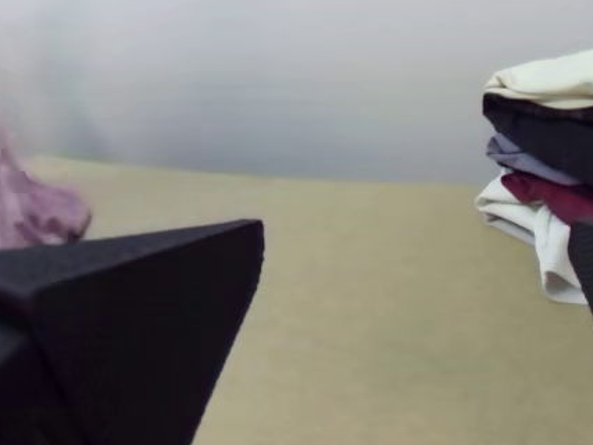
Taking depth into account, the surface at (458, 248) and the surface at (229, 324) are 0.352 metres apart.
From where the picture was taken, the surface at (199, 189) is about 0.639 metres away.
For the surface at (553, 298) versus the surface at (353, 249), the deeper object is the surface at (353, 249).
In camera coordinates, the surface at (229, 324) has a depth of 0.096 metres.
